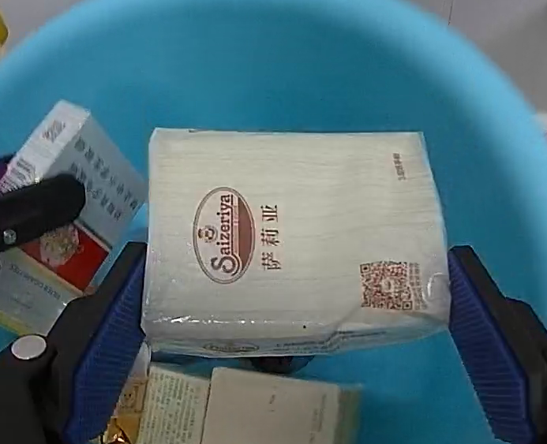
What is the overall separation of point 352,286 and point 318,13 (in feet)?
0.404

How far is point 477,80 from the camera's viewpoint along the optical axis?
15.0 centimetres

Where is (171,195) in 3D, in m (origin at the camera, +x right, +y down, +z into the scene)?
(-0.026, -0.006, 0.121)

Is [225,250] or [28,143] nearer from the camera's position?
[225,250]

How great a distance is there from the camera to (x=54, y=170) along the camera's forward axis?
0.536 ft

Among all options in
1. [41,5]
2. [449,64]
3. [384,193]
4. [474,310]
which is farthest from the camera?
[41,5]

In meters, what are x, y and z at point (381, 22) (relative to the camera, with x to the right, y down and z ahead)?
(0.041, -0.075, 0.169)

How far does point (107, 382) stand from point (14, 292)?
0.322ft

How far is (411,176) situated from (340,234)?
0.083 ft

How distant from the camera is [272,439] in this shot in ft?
0.610

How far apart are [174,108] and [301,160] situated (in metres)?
0.145

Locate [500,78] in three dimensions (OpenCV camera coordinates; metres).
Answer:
(0.078, -0.047, 0.148)

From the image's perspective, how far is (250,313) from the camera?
0.110 meters

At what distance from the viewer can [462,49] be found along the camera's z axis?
154 millimetres

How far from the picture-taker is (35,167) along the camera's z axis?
16.2 cm

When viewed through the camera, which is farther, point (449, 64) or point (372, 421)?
point (372, 421)

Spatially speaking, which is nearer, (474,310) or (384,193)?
(474,310)

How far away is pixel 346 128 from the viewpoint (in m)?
0.215

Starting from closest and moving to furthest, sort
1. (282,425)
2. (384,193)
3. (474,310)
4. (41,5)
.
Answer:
(474,310), (384,193), (282,425), (41,5)

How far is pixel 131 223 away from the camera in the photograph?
21.2 cm

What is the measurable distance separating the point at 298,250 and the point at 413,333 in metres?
0.035

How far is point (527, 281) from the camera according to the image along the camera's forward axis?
0.136m

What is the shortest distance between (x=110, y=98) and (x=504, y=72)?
1316mm
